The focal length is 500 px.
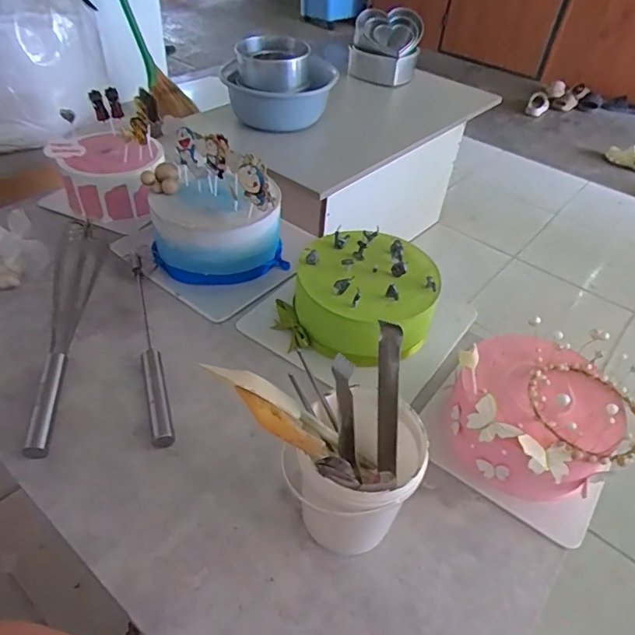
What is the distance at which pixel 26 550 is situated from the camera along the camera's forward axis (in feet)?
3.107

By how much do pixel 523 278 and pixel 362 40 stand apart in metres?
0.897

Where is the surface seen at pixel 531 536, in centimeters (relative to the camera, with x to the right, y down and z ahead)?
(22.3, 22.8, 52.0)

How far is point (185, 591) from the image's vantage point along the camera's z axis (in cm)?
46.1

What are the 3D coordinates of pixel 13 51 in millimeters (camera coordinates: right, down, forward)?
(-560, -490, 920)

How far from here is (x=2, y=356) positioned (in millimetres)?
641

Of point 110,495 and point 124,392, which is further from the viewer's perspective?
point 124,392

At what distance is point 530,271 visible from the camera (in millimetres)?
1648

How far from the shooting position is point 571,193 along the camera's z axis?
203.7 cm

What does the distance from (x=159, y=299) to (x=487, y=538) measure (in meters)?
0.534

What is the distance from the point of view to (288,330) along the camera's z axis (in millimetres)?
705

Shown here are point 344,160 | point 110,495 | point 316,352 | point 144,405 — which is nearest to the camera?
point 110,495

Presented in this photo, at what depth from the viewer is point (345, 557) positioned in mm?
496

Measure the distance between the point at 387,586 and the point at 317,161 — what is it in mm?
1345

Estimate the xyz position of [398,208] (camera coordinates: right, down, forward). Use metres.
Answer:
(0.237, -0.319, 1.456)

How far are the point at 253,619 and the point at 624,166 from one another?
249.9cm

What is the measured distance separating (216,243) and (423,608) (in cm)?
52.3

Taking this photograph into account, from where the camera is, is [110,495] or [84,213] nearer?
[110,495]

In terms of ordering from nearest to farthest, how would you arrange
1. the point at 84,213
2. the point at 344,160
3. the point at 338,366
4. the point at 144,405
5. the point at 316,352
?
the point at 338,366 → the point at 144,405 → the point at 316,352 → the point at 84,213 → the point at 344,160

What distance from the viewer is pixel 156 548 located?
0.493 metres

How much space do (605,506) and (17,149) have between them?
4.826 feet

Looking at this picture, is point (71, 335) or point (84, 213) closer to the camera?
point (71, 335)

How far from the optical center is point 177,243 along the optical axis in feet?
2.431
